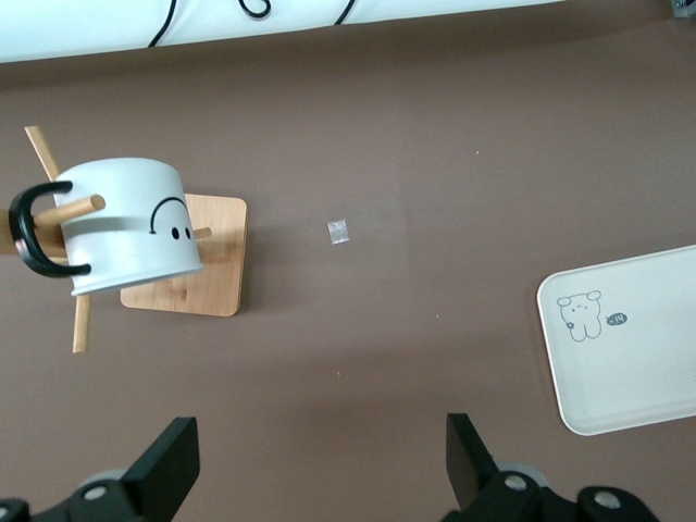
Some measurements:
Suppose a person claims the cup is farther from the lens than the wooden block at (209, 293). Is that person right or wrong?

wrong

With the least rotation, the arm should get the cup off the edge of the image. Should the camera yaw right or left?

right

Does moving the cup to the image centre require increasing its x-coordinate?

yes

